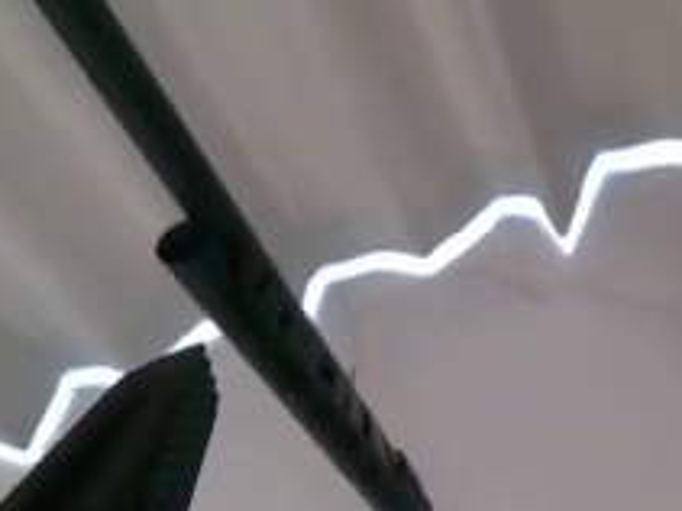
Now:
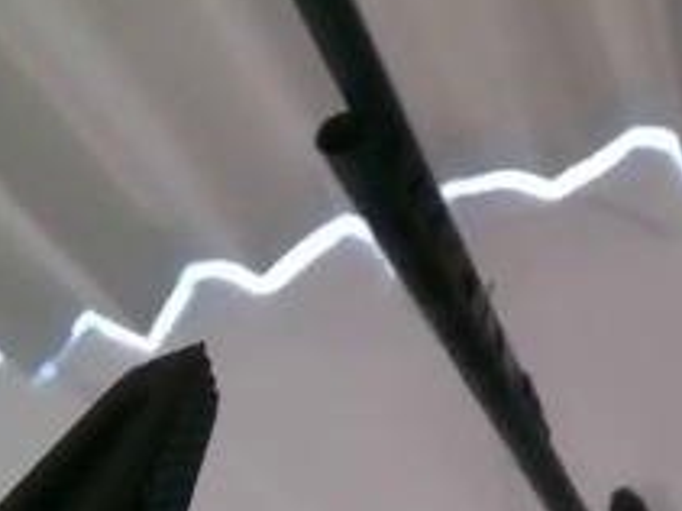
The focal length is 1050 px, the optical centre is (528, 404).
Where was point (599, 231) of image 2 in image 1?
[475, 301]
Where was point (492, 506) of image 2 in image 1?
out of view
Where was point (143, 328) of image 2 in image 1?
[21, 441]
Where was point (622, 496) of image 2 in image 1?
out of view
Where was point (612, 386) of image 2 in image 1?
[503, 451]
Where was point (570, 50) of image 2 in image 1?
[428, 128]
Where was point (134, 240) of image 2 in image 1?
[4, 354]
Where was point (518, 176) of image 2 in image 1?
[391, 256]
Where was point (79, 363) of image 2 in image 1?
out of view
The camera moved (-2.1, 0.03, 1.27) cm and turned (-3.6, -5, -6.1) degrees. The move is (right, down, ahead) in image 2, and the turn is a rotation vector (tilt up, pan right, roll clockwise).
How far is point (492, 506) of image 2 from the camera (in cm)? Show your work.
Match in image 1: out of view, so can't triangulate
Depth by eye ~ 118.6 cm
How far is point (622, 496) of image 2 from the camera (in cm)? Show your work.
Match in image 1: out of view, so can't triangulate
Depth by eye ~ 111.8 cm
